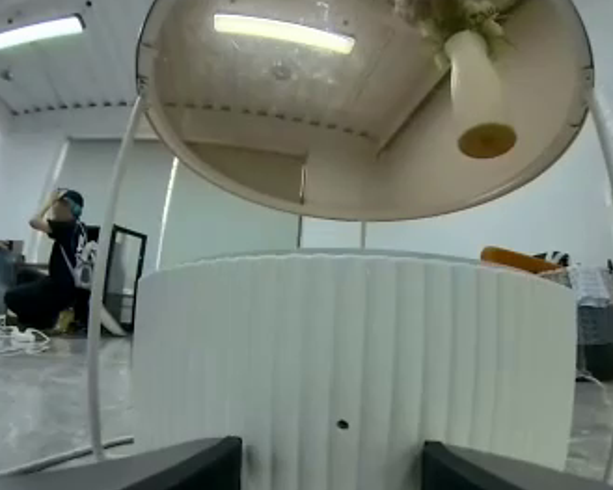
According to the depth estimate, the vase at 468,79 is 11.5 inches from the camera.
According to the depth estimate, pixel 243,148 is 17.9 inches from the camera.
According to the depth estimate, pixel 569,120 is 10.7 inches from the camera.
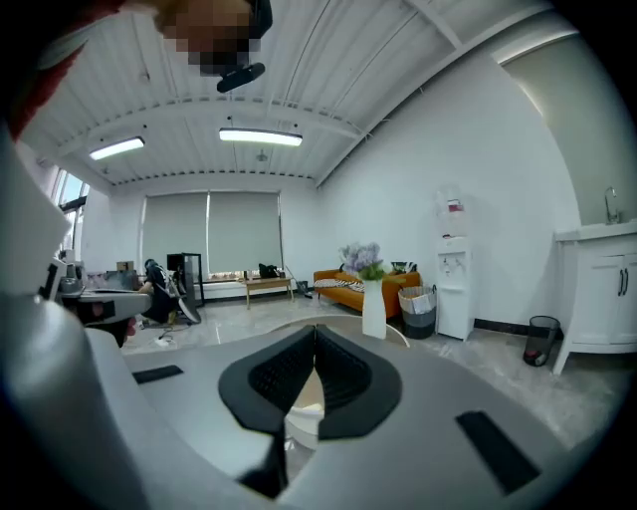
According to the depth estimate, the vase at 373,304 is 20.4 inches from the camera.
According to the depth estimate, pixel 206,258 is 116.3 inches from the camera.
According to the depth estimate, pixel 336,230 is 127.0 inches from the camera.
